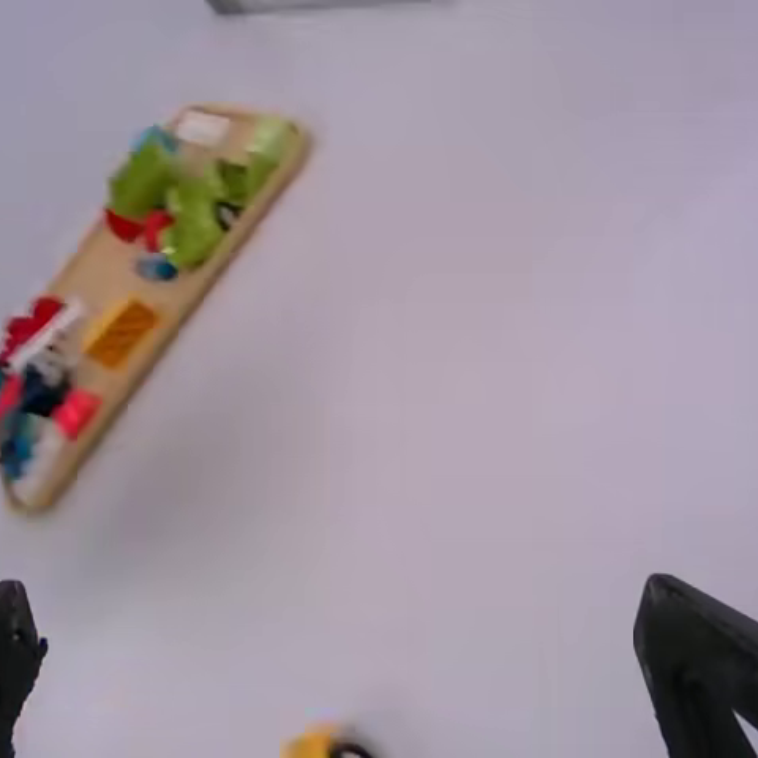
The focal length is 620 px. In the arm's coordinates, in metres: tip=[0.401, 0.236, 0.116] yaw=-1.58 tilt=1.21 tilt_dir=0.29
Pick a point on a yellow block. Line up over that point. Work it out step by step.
Yellow block: pixel (114, 338)
Spot straight below the gripper: (635, 733)
Offset right in the picture ≈ -0.297 m
Offset up in the picture ≈ 0.292 m
Picture right, in the arm's axes = (cos(yaw), sin(yaw)) = (cos(-1.58), sin(-1.58)) = (-0.009, -1.000)
Picture up, in the arm's axes = (-sin(yaw), cos(yaw)) = (1.000, -0.009)
Move = offset right * picture right + offset up * picture up = -0.297 * (-0.009, -1.000) + 0.292 * (1.000, -0.009) = (0.295, 0.294) m
New position = tip + move = (0.401, 0.236) + (0.295, 0.294) = (0.696, 0.530) m
Distance to move = sqrt(0.295^2 + 0.294^2) = 0.416 m
Lined up before the move (within 0.02 m)? 0.416 >= 0.02, so no
